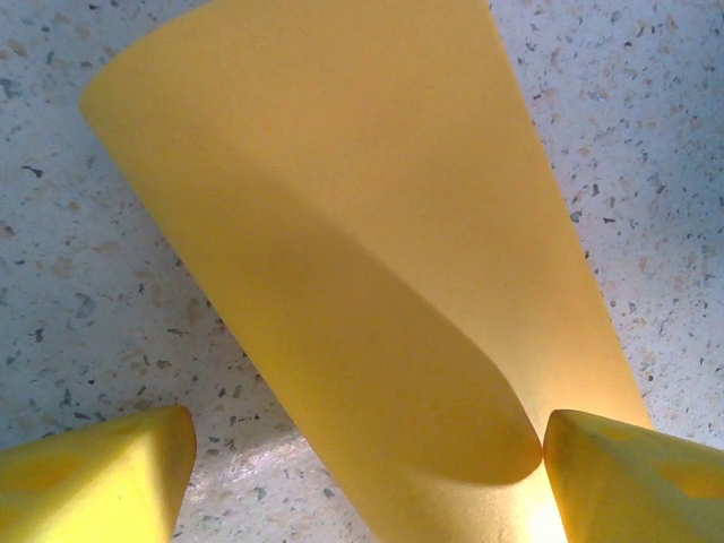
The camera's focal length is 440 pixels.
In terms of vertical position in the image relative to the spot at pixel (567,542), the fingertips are further up.
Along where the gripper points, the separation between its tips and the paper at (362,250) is 0.018 metres.
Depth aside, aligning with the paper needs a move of 0.001 metres to the left and 0.034 metres up.
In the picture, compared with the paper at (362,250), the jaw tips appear lower.
